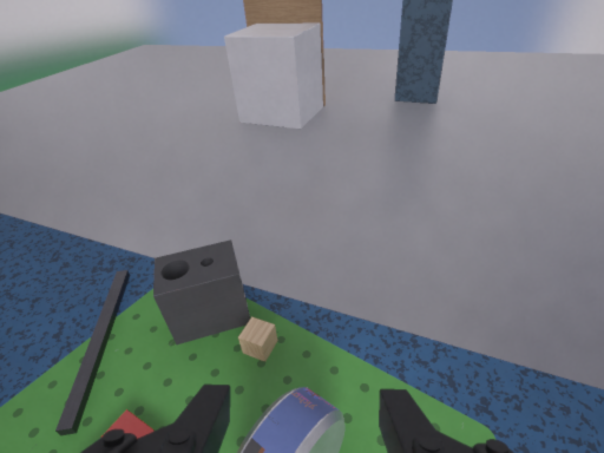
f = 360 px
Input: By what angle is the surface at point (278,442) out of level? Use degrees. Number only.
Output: 8
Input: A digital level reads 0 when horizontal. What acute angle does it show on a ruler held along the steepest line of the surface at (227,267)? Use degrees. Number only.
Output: 0
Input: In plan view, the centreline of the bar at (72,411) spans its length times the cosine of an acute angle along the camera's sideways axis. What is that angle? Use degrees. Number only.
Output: 82
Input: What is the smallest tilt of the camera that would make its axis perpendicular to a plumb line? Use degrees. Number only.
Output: 38
